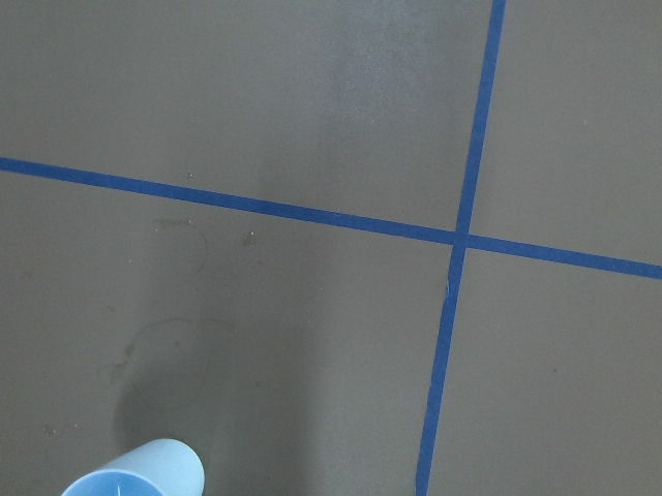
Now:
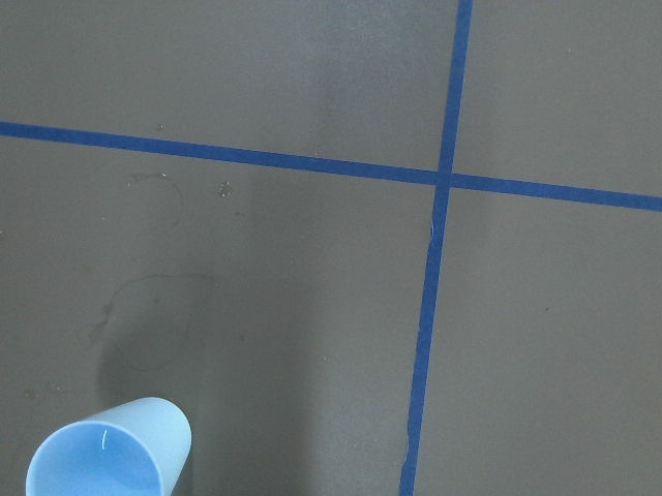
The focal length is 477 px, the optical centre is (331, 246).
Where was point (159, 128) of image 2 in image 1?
[189, 177]
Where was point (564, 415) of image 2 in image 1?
[568, 475]
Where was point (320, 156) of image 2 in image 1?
[342, 211]
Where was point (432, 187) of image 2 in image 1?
[449, 246]
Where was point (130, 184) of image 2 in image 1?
[158, 229]
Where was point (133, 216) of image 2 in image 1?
[159, 260]
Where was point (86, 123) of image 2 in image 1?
[118, 168]
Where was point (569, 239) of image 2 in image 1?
[579, 303]
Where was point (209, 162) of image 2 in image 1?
[235, 212]
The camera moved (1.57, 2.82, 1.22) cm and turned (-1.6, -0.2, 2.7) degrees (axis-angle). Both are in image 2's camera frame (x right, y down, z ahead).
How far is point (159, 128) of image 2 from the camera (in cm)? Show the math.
In image 1: (189, 177)
Lens distortion: small
Without the rotation = (189, 177) rotated by (1.6, 0.2, -2.7) degrees = (187, 170)
Disparity in y = 170 - 128 = 42 px
Pixels from centre = 170 - 246 = -76 px
Depth = (focal length * move down - pixels from centre * move ahead) / disparity = (477 * 2.82 - (-76) * 1.22) / 42 = (1345.14 - (-92.72)) / 42 = 1437.86 / 42 = 34.2 cm
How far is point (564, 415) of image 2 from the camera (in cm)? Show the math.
In image 1: (568, 475)
Lens distortion: small
Without the rotation = (568, 475) rotated by (1.6, 0.2, -2.7) degrees = (577, 448)
Disparity in y = 448 - 415 = 33 px
Pixels from centre = 448 - 246 = 202 px
Depth = (focal length * move down - pixels from centre * move ahead) / disparity = (477 * 2.82 - 202 * 1.22) / 33 = (1345.14 - 246.44) / 33 = 1098.7 / 33 = 33.3 cm
